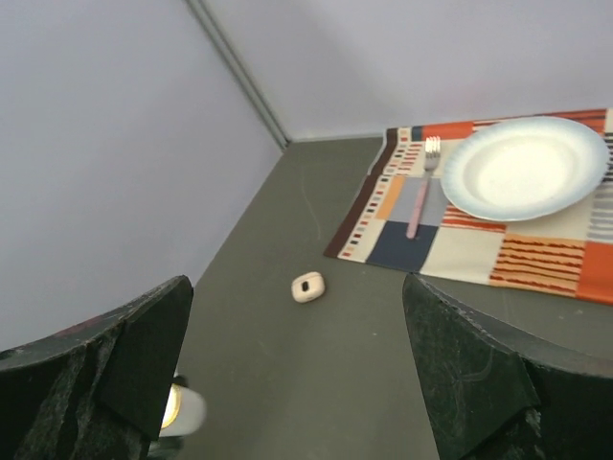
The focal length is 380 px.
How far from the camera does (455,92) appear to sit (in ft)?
2.181

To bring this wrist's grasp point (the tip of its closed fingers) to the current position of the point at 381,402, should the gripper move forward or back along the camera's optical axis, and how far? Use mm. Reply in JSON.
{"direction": "forward", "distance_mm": 303}

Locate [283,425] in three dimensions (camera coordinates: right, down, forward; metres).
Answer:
(-0.031, 0.254, 0.491)

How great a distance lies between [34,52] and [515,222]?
2.455 feet

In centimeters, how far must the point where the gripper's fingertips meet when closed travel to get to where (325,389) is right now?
39.5

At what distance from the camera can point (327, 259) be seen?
25.22 inches

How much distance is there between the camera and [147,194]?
720 mm

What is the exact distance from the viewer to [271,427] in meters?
0.496

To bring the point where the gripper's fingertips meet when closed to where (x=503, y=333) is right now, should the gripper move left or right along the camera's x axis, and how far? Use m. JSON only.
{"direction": "right", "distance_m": 0.051}

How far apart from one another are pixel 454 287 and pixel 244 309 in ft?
1.142

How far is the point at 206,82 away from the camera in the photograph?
796mm

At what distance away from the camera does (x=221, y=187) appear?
0.853 m

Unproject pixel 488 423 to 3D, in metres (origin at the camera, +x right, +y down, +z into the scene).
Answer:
(0.040, 0.042, 0.082)

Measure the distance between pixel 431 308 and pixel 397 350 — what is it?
395mm

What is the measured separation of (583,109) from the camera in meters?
0.585

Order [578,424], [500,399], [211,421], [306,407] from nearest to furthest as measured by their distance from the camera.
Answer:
[578,424], [500,399], [306,407], [211,421]

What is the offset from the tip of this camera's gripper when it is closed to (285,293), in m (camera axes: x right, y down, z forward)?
(-0.031, 0.082, 0.485)

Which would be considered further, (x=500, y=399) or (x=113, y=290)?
(x=113, y=290)

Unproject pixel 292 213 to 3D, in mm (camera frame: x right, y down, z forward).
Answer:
(-28, -40, 764)

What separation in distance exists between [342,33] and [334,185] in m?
0.279

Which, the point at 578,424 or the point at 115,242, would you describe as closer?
the point at 578,424

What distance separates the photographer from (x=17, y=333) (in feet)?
1.898

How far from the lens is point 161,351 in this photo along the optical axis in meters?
0.116

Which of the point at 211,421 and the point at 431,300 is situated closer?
the point at 431,300

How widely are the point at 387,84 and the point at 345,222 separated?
0.925 feet

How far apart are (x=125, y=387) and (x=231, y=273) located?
2.130 feet

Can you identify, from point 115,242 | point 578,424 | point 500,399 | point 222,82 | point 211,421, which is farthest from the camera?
point 222,82
